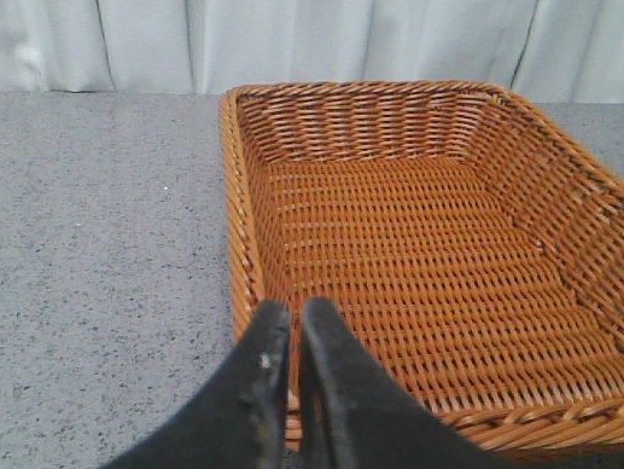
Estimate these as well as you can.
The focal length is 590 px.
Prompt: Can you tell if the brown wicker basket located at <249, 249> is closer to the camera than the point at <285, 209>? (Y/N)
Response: Y

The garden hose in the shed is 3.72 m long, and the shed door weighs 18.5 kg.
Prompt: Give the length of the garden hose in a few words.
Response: 3.72 m long

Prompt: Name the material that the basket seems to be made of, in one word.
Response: Wicker

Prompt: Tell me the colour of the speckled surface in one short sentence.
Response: The speckled surface is grey.

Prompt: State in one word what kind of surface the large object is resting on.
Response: Countertop

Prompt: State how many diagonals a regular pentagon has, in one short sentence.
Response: A regular pentagon has five diagonals.

